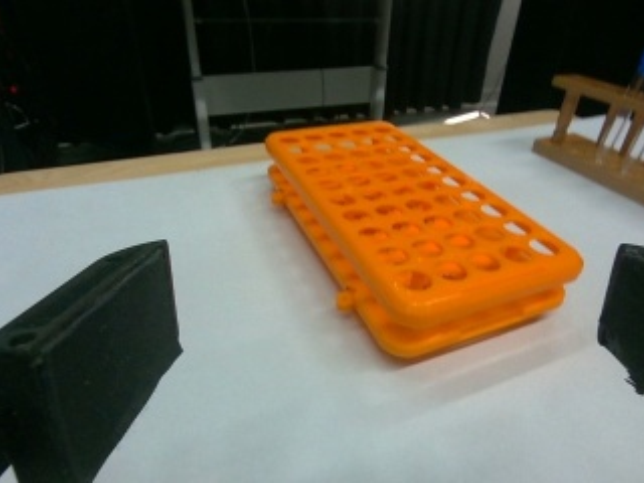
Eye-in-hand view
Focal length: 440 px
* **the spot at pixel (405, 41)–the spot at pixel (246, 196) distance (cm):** 217.5
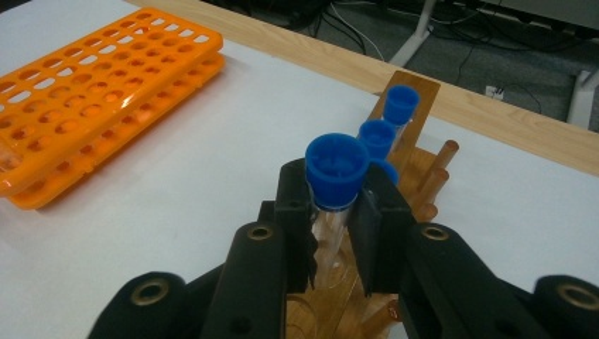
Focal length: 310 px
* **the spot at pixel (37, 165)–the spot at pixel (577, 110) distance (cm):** 165.9
